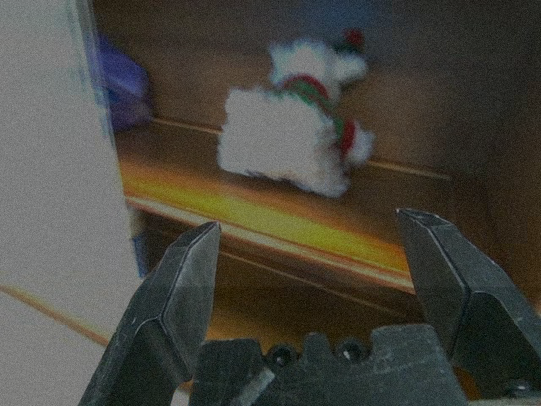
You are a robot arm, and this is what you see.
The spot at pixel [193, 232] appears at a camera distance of 10.6 cm.
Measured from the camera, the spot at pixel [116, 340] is 6.7 cm away.
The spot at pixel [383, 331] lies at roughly 6.7 cm from the camera.
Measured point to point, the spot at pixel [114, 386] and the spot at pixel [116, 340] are 0.9 cm apart.
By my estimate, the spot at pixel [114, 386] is 6.0 cm from the camera.
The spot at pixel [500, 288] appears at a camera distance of 6.8 cm.
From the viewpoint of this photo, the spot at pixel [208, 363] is 6.3 cm away.
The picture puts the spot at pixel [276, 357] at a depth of 6.5 cm.
